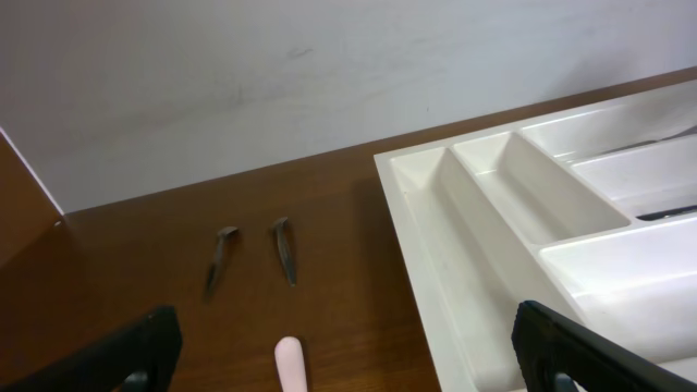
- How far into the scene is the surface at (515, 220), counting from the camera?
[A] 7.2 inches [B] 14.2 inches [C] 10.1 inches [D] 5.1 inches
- B
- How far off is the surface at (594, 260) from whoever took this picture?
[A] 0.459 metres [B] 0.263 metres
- B
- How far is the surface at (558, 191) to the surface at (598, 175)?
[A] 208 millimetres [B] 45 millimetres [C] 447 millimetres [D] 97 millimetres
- B
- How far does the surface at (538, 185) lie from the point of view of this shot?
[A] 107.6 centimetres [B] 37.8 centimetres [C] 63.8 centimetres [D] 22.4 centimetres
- B
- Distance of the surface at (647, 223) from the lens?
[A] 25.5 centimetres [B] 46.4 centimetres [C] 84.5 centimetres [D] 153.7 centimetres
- A
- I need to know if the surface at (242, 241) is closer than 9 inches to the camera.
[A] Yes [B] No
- B
